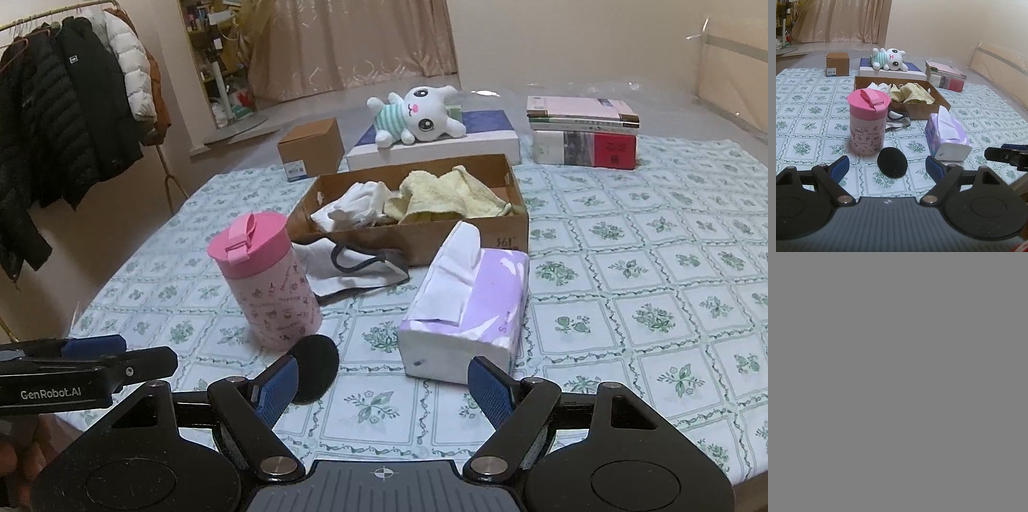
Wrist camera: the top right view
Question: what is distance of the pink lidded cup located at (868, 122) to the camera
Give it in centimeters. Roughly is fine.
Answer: 29

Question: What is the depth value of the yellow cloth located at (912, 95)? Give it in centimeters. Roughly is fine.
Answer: 48

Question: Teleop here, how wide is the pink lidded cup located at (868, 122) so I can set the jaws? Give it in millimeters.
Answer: 80

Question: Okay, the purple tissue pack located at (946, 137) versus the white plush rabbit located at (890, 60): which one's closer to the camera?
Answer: purple tissue pack

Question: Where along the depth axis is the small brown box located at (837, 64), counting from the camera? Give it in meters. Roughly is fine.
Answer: 0.67

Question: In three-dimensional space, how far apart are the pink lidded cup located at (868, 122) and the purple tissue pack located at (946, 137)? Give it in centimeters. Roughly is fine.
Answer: 19

